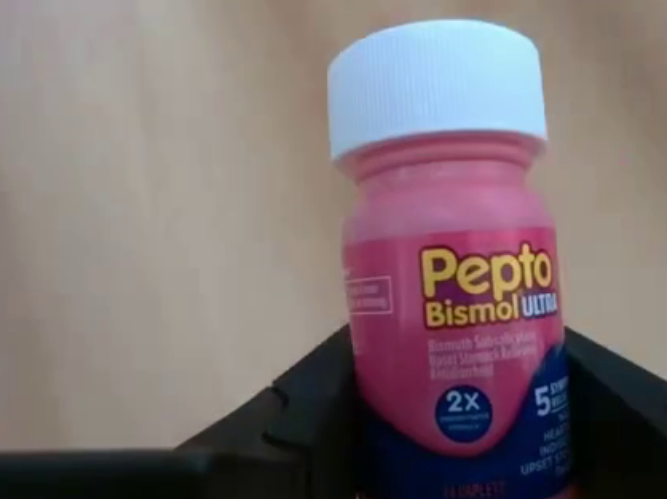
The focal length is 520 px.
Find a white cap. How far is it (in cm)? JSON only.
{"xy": [436, 90], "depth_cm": 7.7}
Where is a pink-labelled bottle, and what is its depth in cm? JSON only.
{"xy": [457, 362], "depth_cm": 7.4}
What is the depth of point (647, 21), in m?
0.230
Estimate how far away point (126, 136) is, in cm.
18.2
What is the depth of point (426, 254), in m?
0.075
